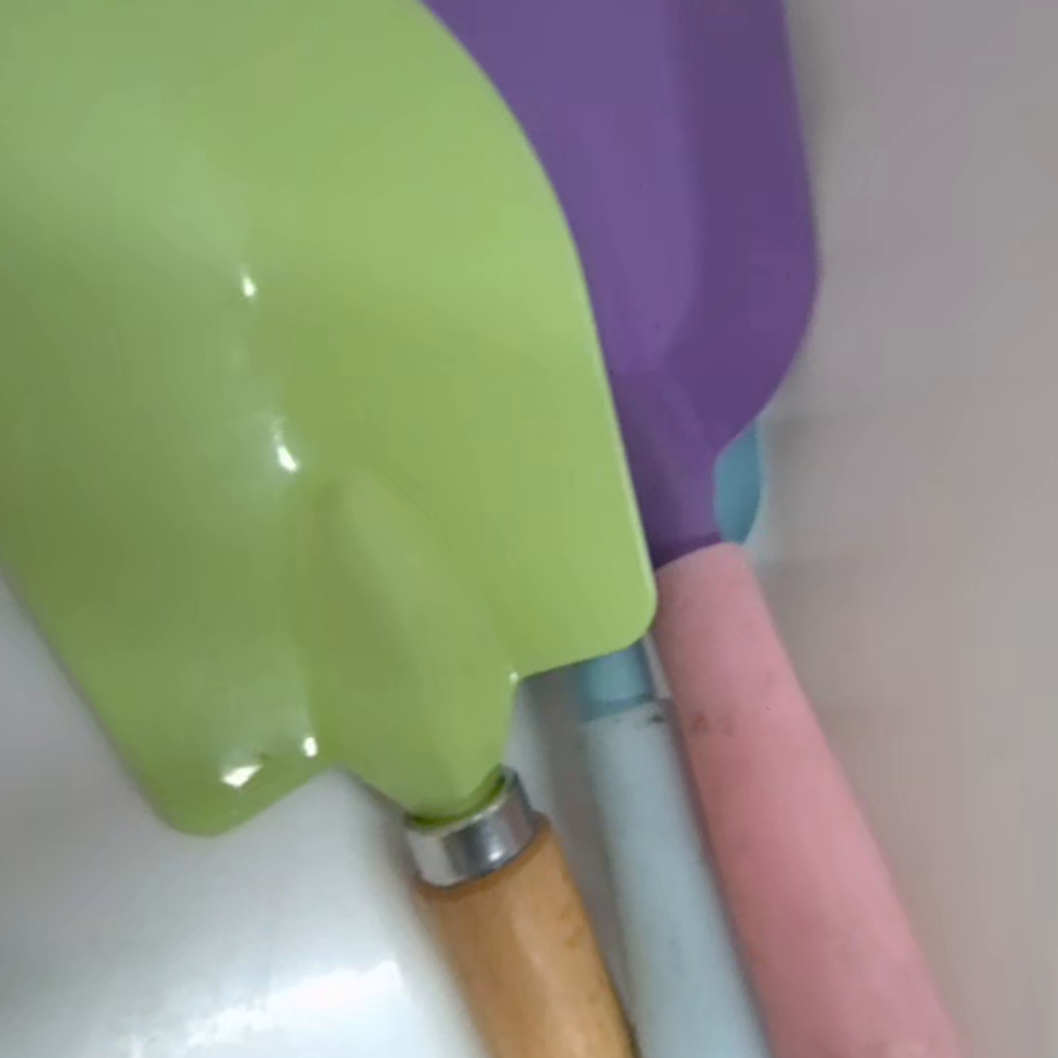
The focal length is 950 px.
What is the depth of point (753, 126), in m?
0.14
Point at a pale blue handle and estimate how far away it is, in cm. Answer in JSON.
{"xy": [709, 1036], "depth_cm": 13.7}
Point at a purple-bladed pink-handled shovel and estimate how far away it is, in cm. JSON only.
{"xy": [636, 82], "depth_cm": 13.7}
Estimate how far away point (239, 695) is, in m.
0.12
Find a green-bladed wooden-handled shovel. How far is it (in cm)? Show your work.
Pixel: (254, 376)
Edges: (93, 707), (621, 448)
Size in the image = sqrt((621 - 93)^2 + (707 - 448)^2) = 588 px
True size ≈ 7.0 cm
Depth = focal length * true size / size in the image = 950 * 7.0 / 588 = 11.3 cm
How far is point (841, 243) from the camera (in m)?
0.14
